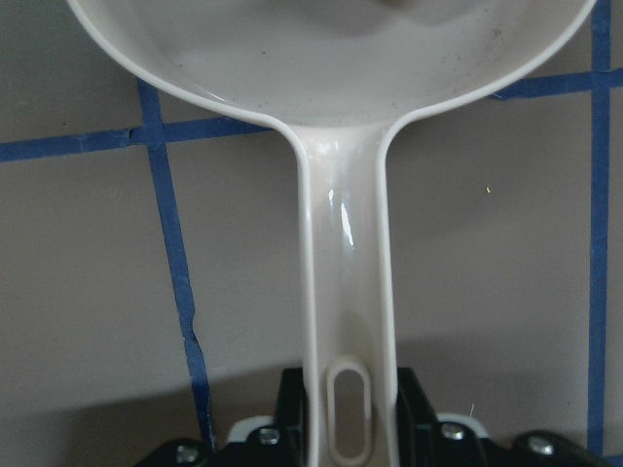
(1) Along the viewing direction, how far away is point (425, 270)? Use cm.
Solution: I'd say 25.0 centimetres.
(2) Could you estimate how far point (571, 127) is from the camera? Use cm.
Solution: Approximately 23.7 centimetres.
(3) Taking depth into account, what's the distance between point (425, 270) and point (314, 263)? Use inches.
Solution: I get 4.6 inches.
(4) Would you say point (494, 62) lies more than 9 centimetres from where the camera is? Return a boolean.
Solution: true
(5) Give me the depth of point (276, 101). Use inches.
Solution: I'd estimate 8.3 inches.
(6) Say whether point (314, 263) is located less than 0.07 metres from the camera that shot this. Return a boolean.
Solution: false
